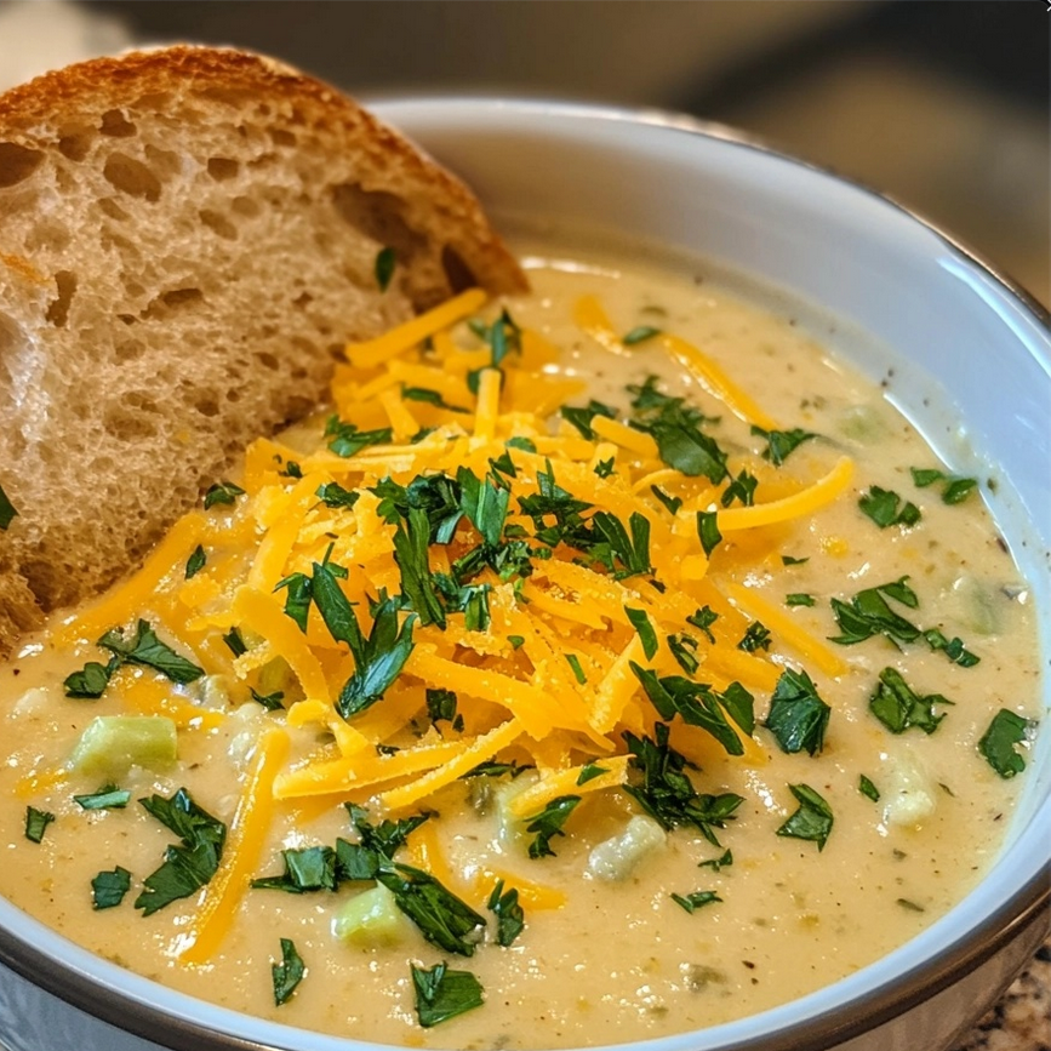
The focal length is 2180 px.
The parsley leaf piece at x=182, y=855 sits 25.5cm from the camera.
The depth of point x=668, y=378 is 33.4cm.
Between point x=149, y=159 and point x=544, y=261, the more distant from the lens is point x=544, y=261.
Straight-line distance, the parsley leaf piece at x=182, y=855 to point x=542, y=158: 15.0cm.
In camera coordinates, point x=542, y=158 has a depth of 35.4cm.
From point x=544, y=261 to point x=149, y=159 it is 7.8cm.
